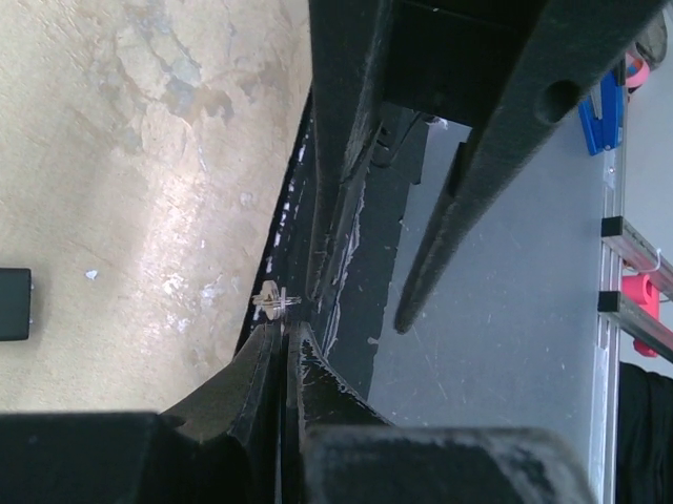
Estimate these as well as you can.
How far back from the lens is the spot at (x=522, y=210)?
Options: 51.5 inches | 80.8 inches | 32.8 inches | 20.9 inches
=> 20.9 inches
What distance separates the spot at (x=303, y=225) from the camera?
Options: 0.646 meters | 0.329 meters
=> 0.329 meters
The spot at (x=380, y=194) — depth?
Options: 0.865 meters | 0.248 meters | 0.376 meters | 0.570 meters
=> 0.376 meters
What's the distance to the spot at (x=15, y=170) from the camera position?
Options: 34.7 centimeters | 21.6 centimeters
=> 21.6 centimeters
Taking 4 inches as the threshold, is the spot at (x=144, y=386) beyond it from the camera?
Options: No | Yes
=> Yes
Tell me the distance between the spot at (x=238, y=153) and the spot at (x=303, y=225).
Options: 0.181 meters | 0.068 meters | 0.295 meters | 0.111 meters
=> 0.068 meters
